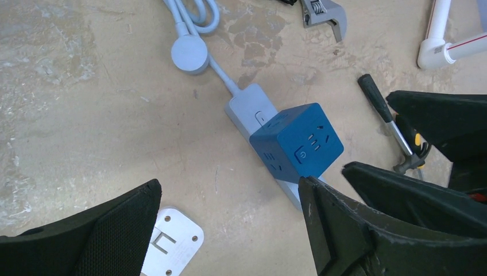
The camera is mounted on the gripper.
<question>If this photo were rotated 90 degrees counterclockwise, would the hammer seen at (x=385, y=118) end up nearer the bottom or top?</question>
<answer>Top.</answer>
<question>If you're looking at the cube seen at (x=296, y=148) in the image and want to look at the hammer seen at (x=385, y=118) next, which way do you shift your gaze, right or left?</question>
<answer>Right.</answer>
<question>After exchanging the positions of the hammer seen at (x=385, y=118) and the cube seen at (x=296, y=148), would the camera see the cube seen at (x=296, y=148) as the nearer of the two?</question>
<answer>No.</answer>
